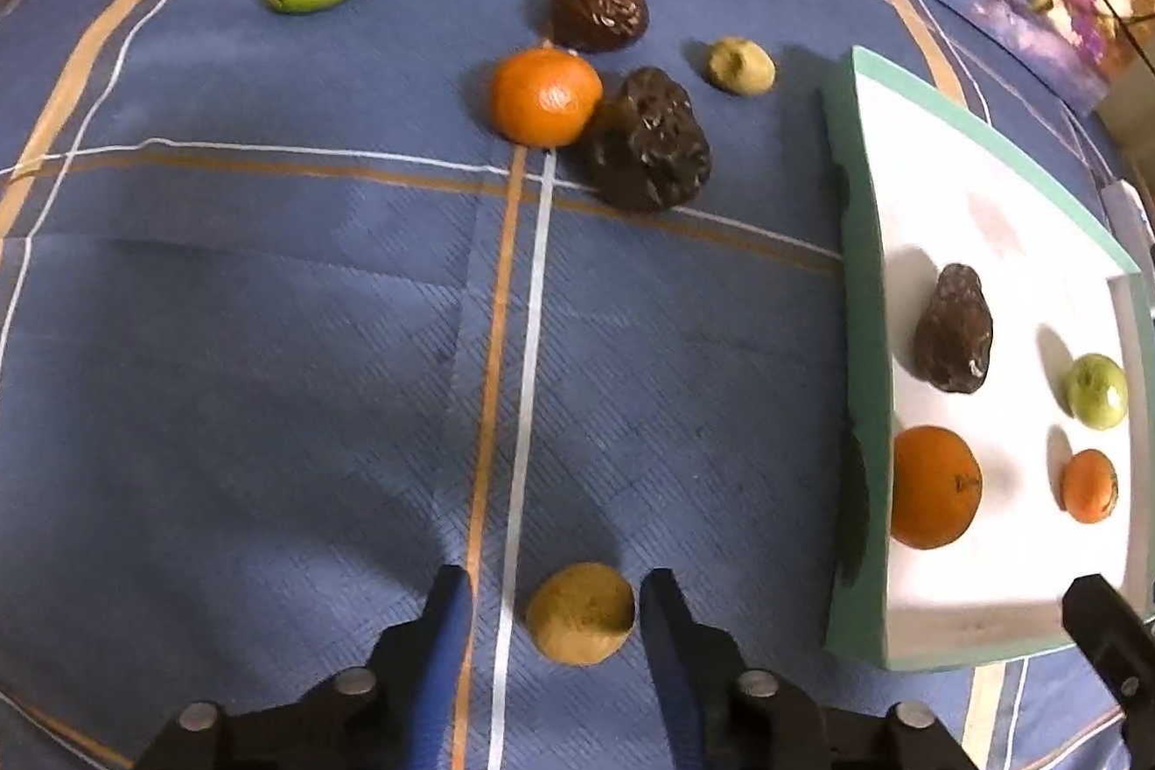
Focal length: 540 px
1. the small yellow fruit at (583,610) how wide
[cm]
2.6 centimetres
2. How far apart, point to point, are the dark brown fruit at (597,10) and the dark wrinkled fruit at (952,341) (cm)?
16.2 centimetres
